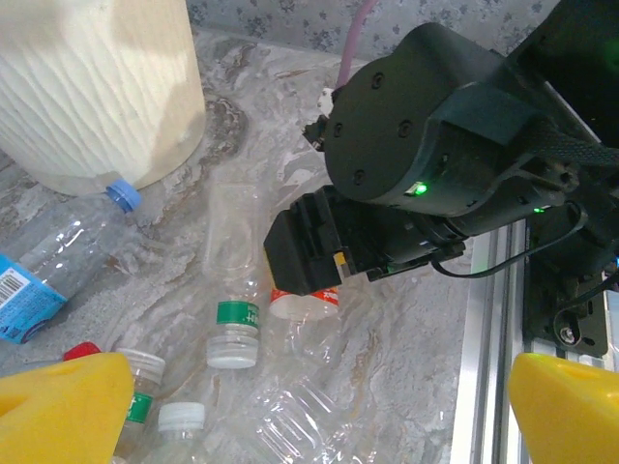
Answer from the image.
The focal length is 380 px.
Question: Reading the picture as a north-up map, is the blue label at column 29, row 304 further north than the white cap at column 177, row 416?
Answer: Yes

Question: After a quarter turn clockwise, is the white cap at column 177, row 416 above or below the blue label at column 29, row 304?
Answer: Below

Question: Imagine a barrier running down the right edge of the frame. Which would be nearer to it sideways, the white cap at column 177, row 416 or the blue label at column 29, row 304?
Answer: The white cap

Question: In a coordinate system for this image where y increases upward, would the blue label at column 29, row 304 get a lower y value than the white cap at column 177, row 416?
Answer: No

